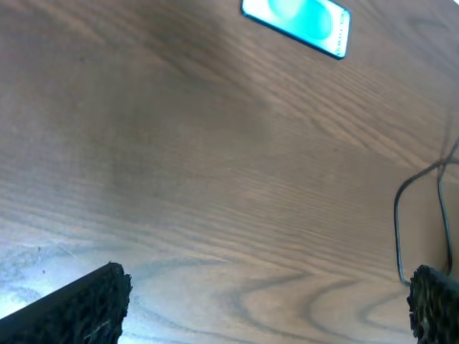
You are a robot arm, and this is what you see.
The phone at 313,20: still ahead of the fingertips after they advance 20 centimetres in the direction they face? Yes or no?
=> yes
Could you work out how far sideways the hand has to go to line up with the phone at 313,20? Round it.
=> right by 5 centimetres
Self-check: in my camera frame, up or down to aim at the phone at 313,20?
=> up
